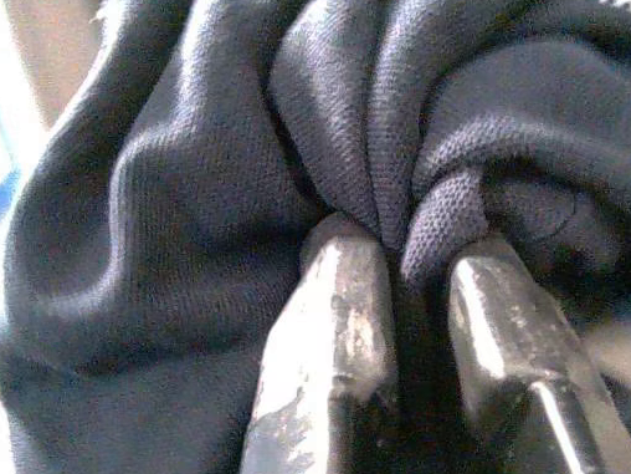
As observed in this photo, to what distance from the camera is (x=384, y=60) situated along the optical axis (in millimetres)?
78

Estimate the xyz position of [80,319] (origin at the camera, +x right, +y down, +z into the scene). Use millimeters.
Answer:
(-41, 14, 89)

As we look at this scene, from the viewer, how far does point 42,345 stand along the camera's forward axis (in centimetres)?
9.1

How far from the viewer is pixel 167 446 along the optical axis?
0.272 ft

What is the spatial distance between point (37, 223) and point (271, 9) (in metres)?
0.058

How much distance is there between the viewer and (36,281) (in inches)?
3.68

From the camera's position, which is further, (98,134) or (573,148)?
(98,134)

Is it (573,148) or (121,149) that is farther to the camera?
(121,149)

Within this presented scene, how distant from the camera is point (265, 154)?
8.5 centimetres

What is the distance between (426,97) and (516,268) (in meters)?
0.030

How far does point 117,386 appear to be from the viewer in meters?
0.093

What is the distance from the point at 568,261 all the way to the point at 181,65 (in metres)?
0.074

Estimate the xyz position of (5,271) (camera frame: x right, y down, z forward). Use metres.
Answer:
(-0.057, 0.006, 0.095)

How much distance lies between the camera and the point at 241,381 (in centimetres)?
8.7

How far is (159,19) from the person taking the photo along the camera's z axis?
0.337ft

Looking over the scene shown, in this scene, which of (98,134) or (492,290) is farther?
(98,134)

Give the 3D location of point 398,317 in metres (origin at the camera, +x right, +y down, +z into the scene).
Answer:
(0.013, 0.012, 0.076)

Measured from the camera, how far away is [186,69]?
0.088 m

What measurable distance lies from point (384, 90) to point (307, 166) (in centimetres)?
1.8

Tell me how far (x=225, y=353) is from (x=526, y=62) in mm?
70

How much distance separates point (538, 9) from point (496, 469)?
73 mm
